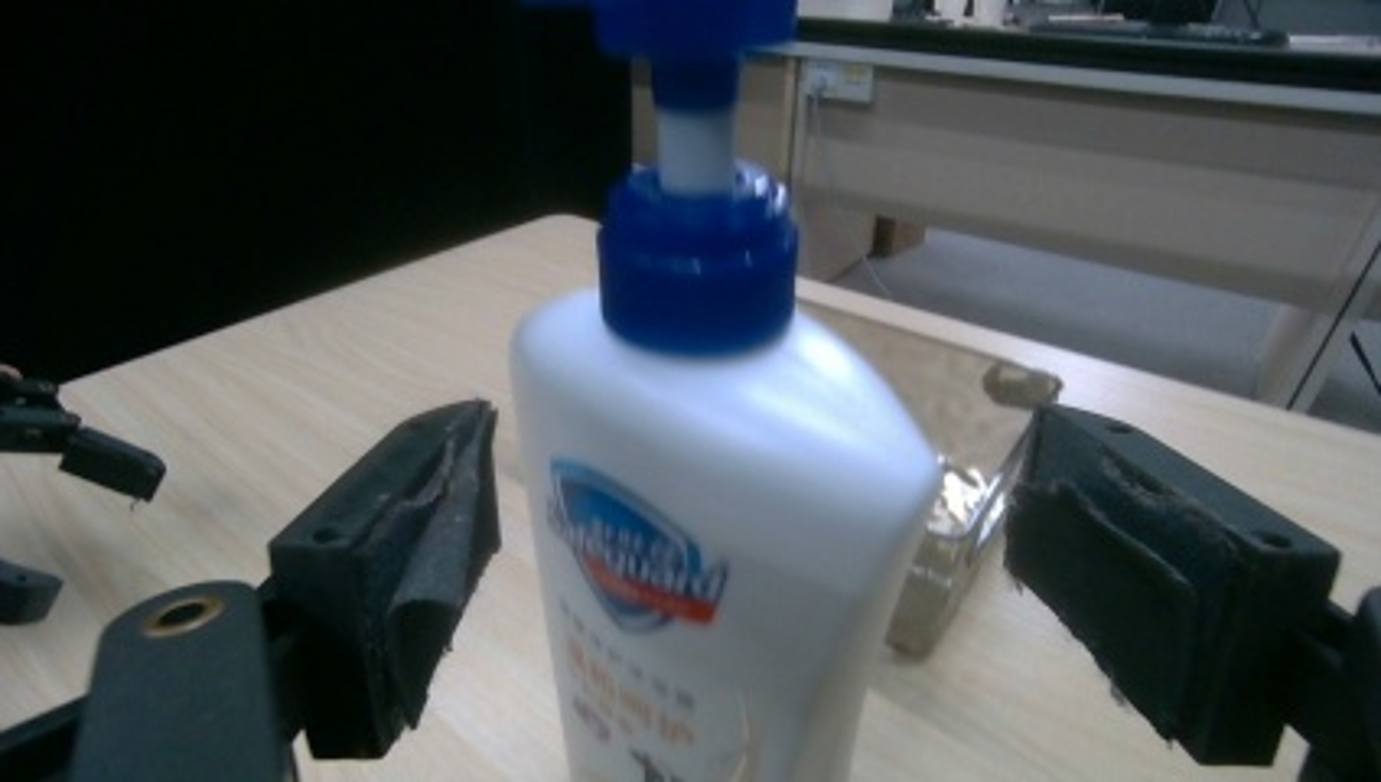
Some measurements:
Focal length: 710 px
If the photo were flipped upside down, which of the bottle seen at (x=731, y=464) or the blue pump cap seen at (x=698, y=252) would end up nearer the top edge?
Answer:
the bottle
In a coordinate system for this image where y increases upward, would the blue pump cap seen at (x=698, y=252) get a higher y value than the bottle seen at (x=731, y=464)?
Answer:
yes
